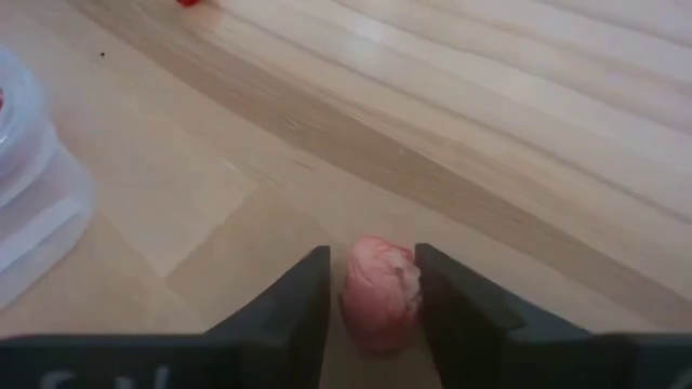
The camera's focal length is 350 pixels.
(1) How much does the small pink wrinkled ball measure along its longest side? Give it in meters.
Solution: 0.029 m
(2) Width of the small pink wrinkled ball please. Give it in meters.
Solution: 0.020 m
